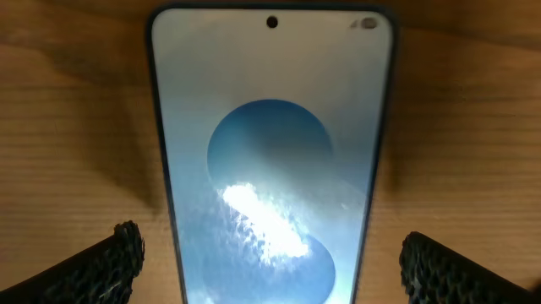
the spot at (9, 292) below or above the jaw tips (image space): below
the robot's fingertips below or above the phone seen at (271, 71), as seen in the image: below
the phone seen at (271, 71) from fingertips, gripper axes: right by 0 centimetres, up by 6 centimetres, forward by 2 centimetres
